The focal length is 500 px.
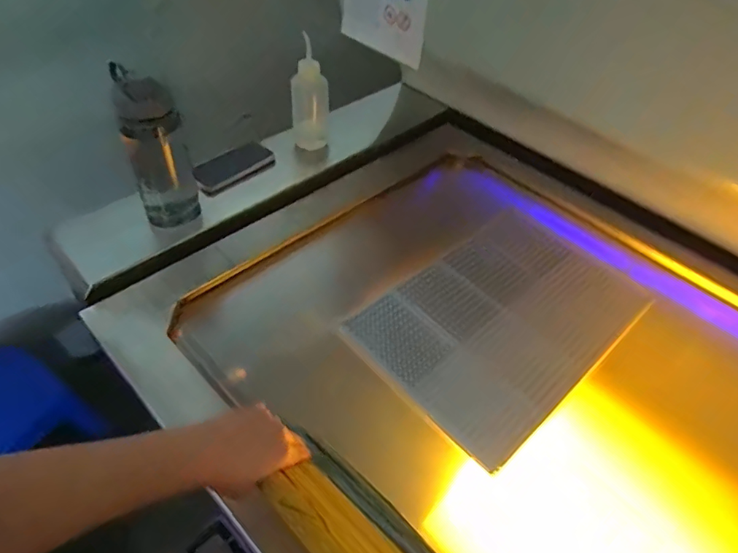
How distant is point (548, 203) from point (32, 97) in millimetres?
978

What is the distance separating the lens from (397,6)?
2.818ft

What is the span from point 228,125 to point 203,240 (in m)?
0.70

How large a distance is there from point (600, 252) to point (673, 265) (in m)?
0.14

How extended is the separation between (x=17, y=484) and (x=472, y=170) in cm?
89.4

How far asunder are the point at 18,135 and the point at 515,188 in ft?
3.10

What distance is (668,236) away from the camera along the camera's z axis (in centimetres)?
97.9

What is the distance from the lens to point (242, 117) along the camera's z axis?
142.7 cm

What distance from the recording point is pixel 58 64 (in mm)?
849

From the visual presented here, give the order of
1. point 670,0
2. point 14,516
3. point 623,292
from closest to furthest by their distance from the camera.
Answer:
1. point 14,516
2. point 670,0
3. point 623,292

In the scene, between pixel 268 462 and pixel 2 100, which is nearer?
pixel 268 462

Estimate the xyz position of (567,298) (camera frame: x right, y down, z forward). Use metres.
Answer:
(0.428, 0.047, 1.070)

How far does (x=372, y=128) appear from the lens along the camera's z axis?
122.1cm

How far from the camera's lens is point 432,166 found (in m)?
1.02

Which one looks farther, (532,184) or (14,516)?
(532,184)

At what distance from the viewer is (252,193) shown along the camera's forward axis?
93.0 cm

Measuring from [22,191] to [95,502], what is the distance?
2.700ft

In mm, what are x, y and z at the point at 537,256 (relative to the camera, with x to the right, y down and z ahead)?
(366, -44, 1080)

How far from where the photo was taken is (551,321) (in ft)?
3.54

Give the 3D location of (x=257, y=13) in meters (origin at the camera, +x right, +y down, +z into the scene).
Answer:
(-0.268, -0.633, 1.191)

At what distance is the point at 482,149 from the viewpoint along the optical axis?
3.341 ft

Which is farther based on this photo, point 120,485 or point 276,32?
point 276,32

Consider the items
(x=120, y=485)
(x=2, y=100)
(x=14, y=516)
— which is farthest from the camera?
(x=2, y=100)
